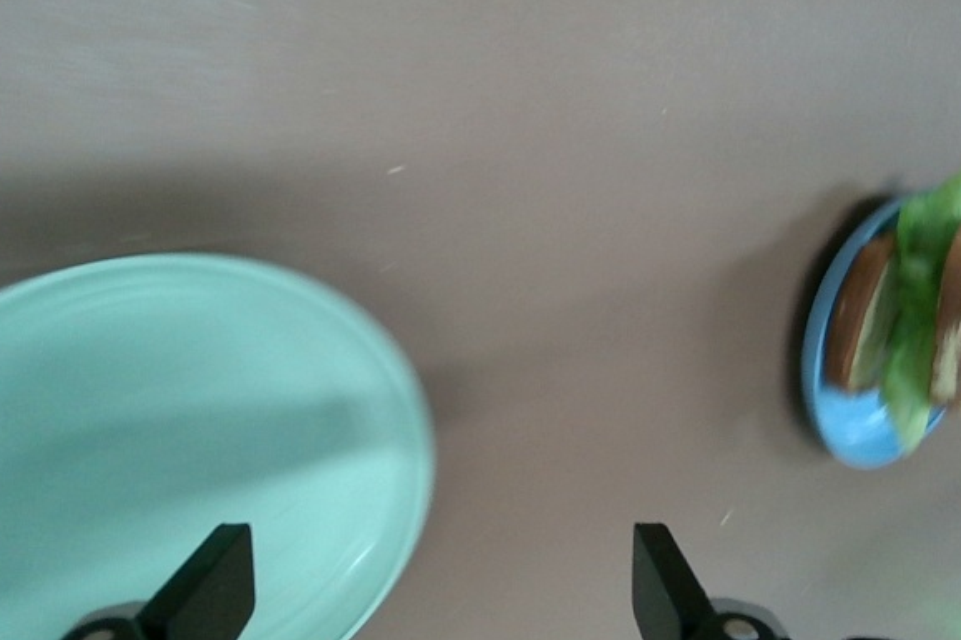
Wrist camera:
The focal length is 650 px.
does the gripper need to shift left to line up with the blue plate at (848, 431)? No
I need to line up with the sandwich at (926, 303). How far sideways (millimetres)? Right by 253 millimetres
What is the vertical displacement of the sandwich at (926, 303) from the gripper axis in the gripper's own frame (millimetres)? Up by 40 millimetres
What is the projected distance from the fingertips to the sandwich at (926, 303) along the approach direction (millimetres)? 193 millimetres
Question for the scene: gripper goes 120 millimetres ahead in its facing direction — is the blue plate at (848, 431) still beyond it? Yes
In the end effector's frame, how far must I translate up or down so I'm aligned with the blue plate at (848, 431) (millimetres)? Down by 60 millimetres
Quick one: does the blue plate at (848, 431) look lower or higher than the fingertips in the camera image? Higher
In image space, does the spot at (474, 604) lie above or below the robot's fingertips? Below
